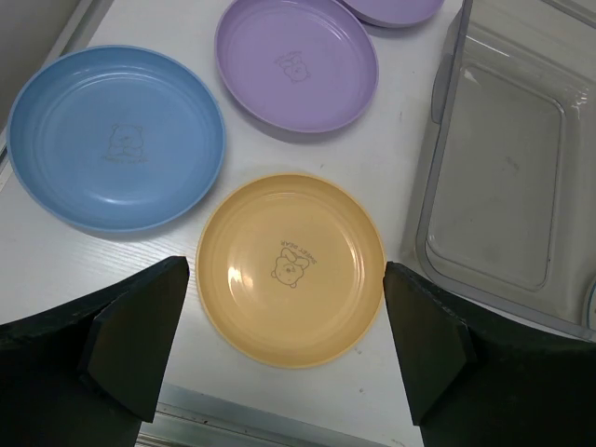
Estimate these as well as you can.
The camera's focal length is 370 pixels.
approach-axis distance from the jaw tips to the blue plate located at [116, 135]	228mm.
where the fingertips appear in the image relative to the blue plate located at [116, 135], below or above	Below.
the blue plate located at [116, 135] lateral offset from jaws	Left by 183mm.
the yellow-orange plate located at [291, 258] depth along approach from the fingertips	141mm.
